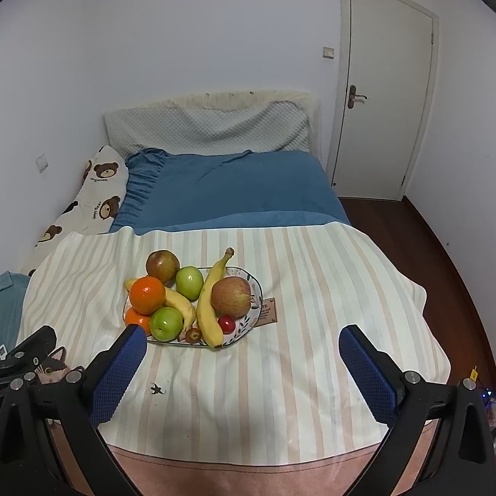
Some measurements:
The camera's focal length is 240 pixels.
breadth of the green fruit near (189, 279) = 0.051 metres
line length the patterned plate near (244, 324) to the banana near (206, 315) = 0.064 metres
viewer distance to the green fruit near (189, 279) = 0.406 metres
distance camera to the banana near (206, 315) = 0.361 metres
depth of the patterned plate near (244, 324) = 0.374 metres
